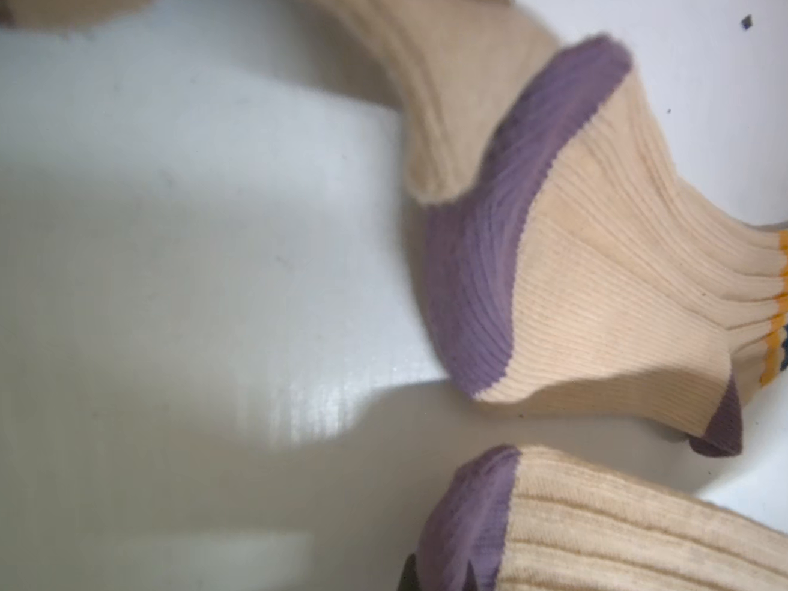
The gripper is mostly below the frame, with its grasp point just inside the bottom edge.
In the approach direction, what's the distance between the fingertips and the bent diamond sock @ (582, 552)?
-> 13 mm.
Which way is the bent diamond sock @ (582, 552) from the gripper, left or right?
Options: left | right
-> right
